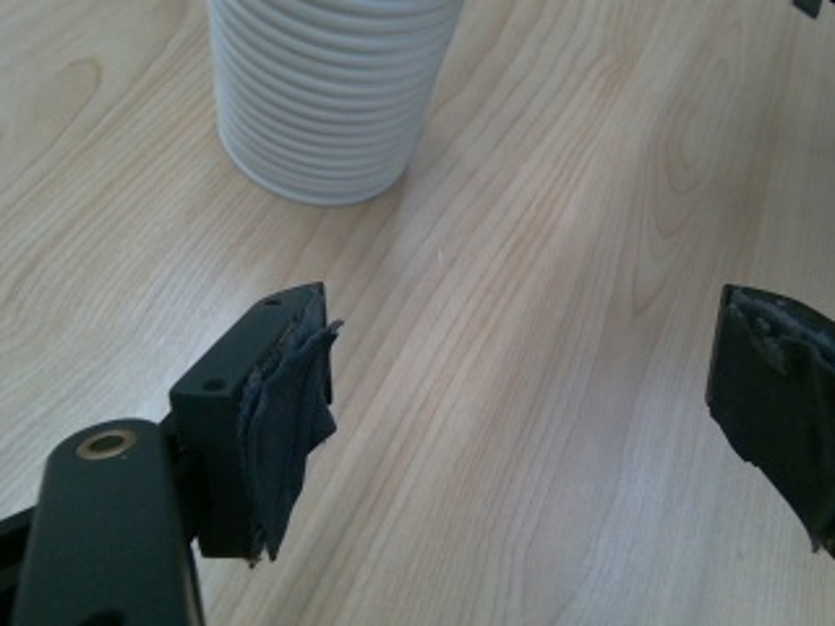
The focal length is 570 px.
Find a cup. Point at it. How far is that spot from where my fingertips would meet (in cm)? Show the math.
Where the fingertips would meet: at (514, 323), depth ≈ 11.2 cm
Cup: at (327, 63), depth ≈ 15.0 cm
Forward = object depth − fingertip depth = 15.0 − 11.2 = 3.8 cm
Right of the fingertips ≈ -4.6 cm
Down from the fingertips ≈ -6.8 cm
Straight-line distance = √(forward² + right² + down²) = √(3.8² + (-4.6)² + (-6.8)²) = 9.0 cm
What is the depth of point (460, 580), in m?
0.165
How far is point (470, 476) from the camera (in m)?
0.179
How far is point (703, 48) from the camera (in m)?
0.333
